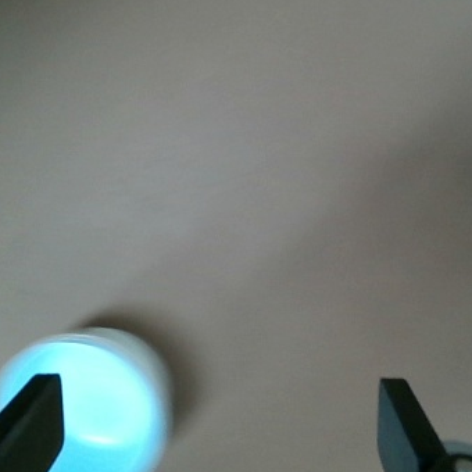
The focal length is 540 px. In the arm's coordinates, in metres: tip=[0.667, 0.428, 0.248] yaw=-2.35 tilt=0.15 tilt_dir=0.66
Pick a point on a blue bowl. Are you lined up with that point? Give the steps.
Blue bowl: pixel (83, 433)
Spot straight below the gripper: (293, 239)
Error right in the picture ≈ -0.161 m
Error up in the picture ≈ -0.149 m
Picture right, in the arm's axes = (cos(yaw), sin(yaw)) = (cos(-2.35), sin(-2.35)) = (-0.703, -0.711)
Picture up, in the arm's axes = (-sin(yaw), cos(yaw)) = (0.711, -0.703)
Move = error right × picture right + error up × picture up = -0.161 × (-0.703, -0.711) + (-0.149) × (0.711, -0.703) = (0.007, 0.219) m
New position = tip + move = (0.667, 0.428) + (0.007, 0.219) = (0.674, 0.647) m
Distance to move = √(0.007² + 0.219²) = 0.219 m
Lined up (within 0.02 m)? 0.219 ≥ 0.02, so no
